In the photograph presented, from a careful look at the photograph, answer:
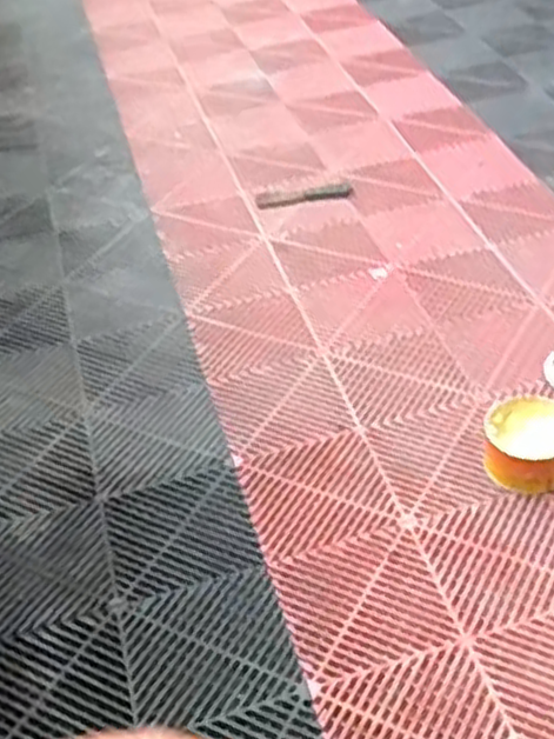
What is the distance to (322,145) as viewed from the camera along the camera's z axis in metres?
2.185

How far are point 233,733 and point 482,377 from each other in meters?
0.720

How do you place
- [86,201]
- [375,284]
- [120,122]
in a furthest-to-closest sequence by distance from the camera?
[120,122]
[86,201]
[375,284]

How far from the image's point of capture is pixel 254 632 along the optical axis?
103.1 centimetres

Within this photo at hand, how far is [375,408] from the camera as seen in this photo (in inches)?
52.23

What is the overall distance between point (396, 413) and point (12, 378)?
660 millimetres

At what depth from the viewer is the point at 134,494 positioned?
1250 millimetres

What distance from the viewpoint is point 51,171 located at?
2.227 meters

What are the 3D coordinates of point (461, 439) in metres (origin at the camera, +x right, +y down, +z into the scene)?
(0.276, 0.104, 1.253)

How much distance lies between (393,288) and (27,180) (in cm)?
106.8

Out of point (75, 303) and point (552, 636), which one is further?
point (75, 303)

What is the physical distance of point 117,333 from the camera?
1596 millimetres

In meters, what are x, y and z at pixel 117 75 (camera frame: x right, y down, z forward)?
(-0.475, -0.876, 2.757)

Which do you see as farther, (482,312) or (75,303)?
(75,303)

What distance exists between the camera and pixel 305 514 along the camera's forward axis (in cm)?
116.2

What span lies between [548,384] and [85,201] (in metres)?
1.196

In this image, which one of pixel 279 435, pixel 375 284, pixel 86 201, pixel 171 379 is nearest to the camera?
pixel 279 435

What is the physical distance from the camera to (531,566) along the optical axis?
1049 millimetres

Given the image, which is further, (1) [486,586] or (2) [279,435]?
(2) [279,435]

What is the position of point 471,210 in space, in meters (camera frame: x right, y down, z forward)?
(0.408, -0.331, 1.808)

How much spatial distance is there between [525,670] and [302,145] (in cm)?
150.2

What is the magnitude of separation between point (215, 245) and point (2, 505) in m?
0.749

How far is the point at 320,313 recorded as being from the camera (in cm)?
154.7
